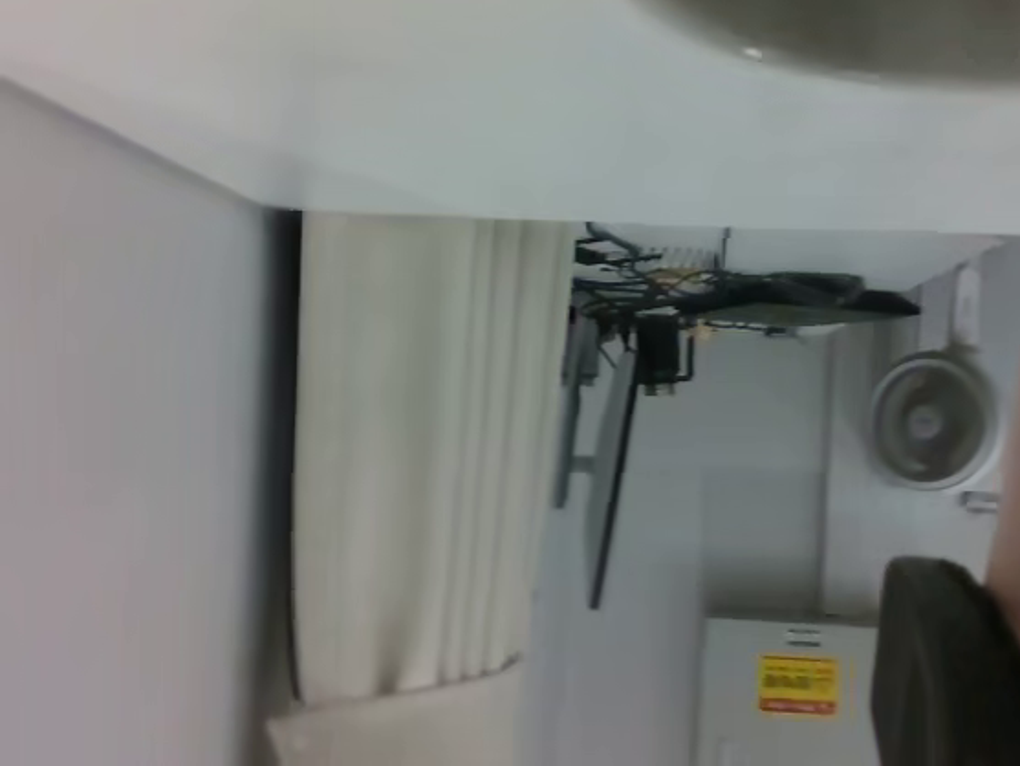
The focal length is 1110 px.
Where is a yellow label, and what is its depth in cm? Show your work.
Location: (795, 684)
Edge pixels: (759, 685), (837, 685)
Size in the image = 837 − 759 = 78 px
True size ≈ 16.2 cm
Distance from the camera = focal length × true size / size in the image = 1110 × 16.2 / 78 = 230.5 cm
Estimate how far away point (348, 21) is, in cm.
36.5
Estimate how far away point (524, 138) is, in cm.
50.4
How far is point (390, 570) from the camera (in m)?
0.797
